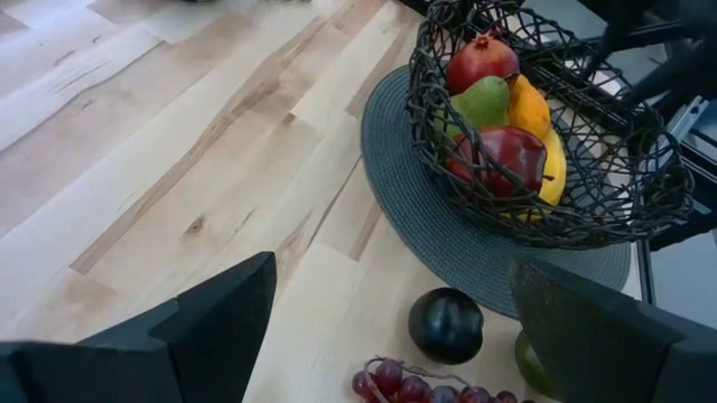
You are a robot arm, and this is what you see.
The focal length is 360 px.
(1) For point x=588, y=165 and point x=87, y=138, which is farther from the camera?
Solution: point x=588, y=165
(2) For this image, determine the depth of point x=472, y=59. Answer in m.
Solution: 0.397
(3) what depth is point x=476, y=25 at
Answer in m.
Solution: 0.527
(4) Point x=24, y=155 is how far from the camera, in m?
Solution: 0.291
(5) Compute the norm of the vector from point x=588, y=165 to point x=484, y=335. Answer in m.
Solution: 0.298
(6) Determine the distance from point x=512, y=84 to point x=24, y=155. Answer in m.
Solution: 0.462
